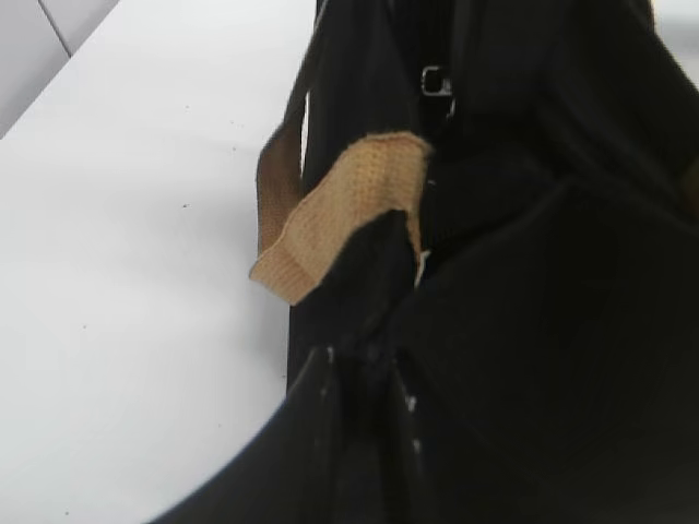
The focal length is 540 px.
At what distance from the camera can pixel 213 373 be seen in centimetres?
27.4

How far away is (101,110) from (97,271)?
154mm

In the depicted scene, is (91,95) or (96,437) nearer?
(96,437)

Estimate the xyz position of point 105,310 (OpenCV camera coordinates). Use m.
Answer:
(-0.136, 0.037, 0.300)

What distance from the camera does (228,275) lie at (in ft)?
1.017

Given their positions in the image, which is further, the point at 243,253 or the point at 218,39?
the point at 218,39

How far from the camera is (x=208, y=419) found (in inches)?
10.12

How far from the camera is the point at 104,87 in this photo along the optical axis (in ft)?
1.397

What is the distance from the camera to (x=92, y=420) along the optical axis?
0.260 m

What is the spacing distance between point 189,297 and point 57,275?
8.4 cm

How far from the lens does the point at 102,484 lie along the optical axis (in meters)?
0.241

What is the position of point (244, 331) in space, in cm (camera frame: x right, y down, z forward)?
(-5.6, 4.7, 28.7)

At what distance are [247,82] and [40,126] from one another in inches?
6.13

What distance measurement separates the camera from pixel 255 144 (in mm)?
375

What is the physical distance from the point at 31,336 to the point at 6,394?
33 mm

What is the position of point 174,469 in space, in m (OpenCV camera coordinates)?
(-0.078, 0.101, 0.242)

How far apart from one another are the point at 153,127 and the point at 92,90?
7.5 cm

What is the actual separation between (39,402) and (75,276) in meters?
0.077

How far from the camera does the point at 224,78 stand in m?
0.422

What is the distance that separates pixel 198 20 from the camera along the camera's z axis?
0.471 meters

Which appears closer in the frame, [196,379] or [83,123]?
[196,379]
